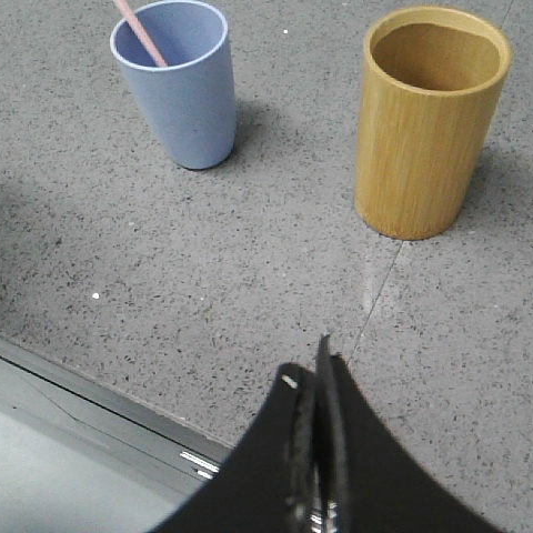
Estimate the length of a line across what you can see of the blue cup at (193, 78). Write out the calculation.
Physical size ≈ 7.1 cm
Opposite edges: (138, 106), (230, 60)
Size in the image = √((230 − 138)² + (106 − 60)²) = 103 px
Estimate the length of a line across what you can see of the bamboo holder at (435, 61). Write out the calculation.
Physical size ≈ 7.6 cm
Opposite edges: (361, 102), (482, 142)
Size in the image = √((482 − 361)² + (142 − 102)²) = 127 px
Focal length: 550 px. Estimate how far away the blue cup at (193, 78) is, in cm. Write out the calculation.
Depth = focal length × physical size ÷ size in the image = 550 × 7.1 ÷ 103 = 37.9 cm
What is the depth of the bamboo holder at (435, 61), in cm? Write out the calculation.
Depth = focal length × physical size ÷ size in the image = 550 × 7.6 ÷ 127 = 32.9 cm
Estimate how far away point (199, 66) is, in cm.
35.1
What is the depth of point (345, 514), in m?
0.064
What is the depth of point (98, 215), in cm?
41.6
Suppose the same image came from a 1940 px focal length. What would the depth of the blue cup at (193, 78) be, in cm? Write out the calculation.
Depth = focal length × physical size ÷ size in the image = 1940 × 7.1 ÷ 103 = 133.7 cm
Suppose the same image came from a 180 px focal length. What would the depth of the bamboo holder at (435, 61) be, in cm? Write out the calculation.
Depth = focal length × physical size ÷ size in the image = 180 × 7.6 ÷ 127 = 10.8 cm
